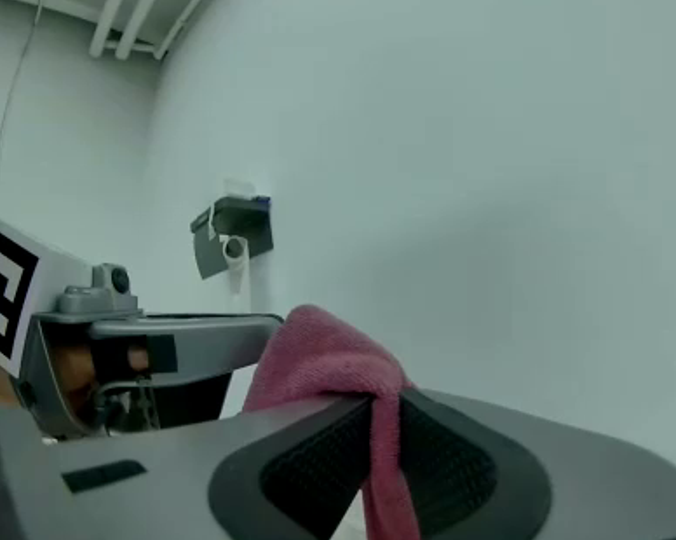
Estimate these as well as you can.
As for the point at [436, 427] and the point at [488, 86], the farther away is the point at [488, 86].
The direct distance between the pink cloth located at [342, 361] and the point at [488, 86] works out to 37.3 centimetres.
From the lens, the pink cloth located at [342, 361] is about 10.5 centimetres away.
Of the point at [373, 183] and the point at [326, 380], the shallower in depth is the point at [326, 380].
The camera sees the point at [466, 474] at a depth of 6.1 centimetres.
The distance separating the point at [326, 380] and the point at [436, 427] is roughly 4.6 centimetres.
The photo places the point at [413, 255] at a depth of 34.5 centimetres.
